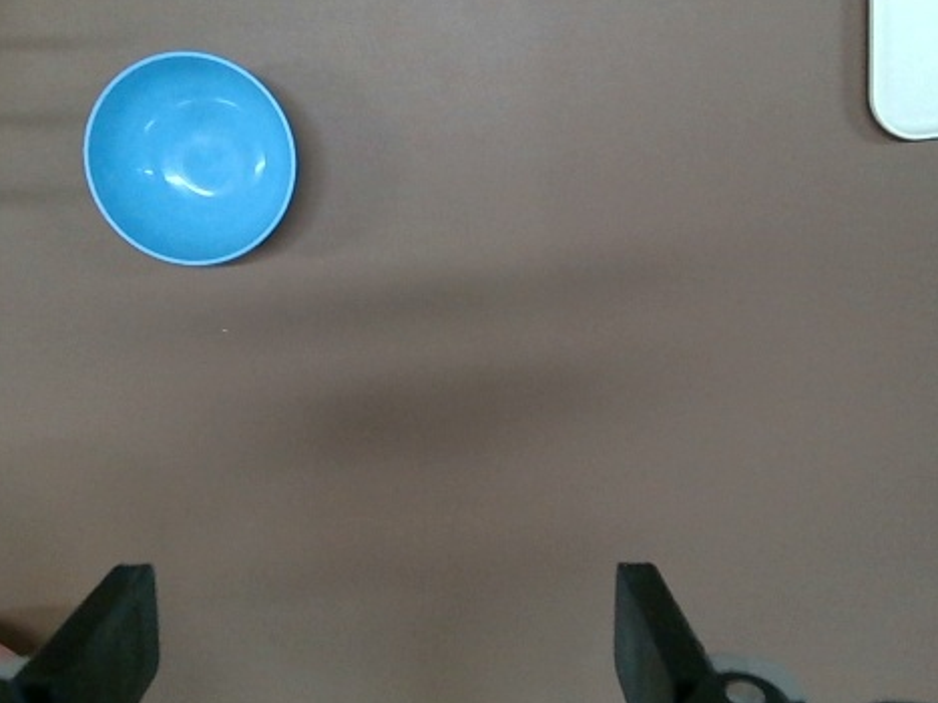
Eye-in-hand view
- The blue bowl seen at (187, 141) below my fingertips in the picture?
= no
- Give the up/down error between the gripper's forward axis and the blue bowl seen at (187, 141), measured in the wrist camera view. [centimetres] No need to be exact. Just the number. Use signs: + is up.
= 13
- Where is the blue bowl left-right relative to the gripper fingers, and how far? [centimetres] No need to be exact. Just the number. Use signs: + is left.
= 16
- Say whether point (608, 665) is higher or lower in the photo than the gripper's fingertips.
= lower
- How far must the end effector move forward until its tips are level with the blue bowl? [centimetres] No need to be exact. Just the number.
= 37
